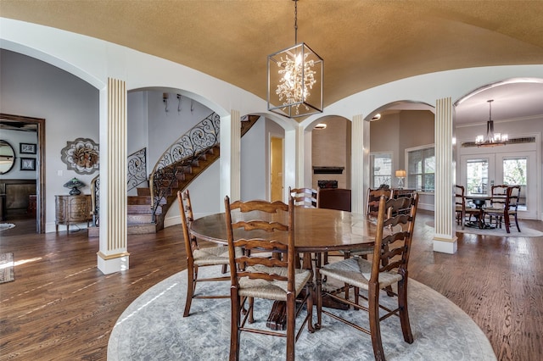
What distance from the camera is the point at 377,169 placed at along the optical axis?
1033cm

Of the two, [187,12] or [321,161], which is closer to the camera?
[187,12]

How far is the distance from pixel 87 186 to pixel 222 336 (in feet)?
18.2

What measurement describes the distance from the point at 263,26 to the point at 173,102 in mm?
5126

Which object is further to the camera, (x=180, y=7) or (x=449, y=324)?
(x=180, y=7)

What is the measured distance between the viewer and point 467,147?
8.14 metres

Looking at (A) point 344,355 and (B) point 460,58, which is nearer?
(A) point 344,355

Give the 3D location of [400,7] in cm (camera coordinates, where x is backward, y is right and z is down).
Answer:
(-248, 122, -164)

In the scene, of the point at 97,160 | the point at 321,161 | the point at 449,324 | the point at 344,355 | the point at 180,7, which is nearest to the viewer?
the point at 344,355

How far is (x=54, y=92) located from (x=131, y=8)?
427cm

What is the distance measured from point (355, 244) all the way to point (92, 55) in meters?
3.40

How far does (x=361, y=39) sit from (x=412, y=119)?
7.31 metres

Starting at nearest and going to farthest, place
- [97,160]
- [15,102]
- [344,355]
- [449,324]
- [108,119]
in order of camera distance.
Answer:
1. [344,355]
2. [449,324]
3. [108,119]
4. [15,102]
5. [97,160]

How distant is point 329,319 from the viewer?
2.05 m

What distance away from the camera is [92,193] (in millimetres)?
5230

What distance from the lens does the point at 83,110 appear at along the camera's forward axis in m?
5.77

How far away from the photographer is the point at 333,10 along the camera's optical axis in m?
2.55

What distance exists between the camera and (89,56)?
116 inches

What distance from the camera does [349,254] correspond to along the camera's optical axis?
2.41 m

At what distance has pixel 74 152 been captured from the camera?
563cm

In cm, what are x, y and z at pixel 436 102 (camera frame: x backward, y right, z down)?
(-405, 255, -121)

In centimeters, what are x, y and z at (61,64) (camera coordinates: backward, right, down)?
(-288, -230, -127)

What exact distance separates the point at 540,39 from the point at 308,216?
3.08 metres
